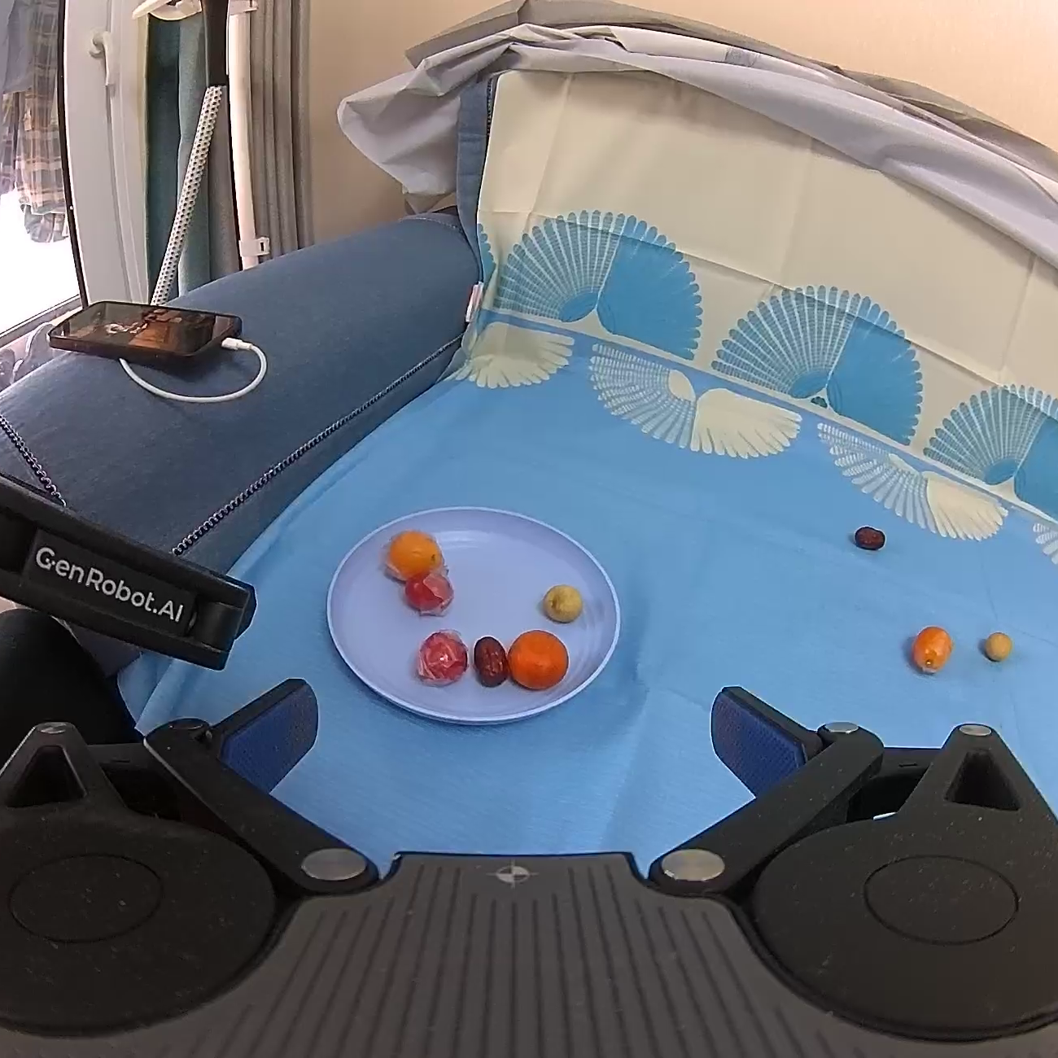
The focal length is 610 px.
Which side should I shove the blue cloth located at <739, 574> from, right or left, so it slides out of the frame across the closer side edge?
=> left
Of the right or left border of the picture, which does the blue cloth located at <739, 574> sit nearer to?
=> right
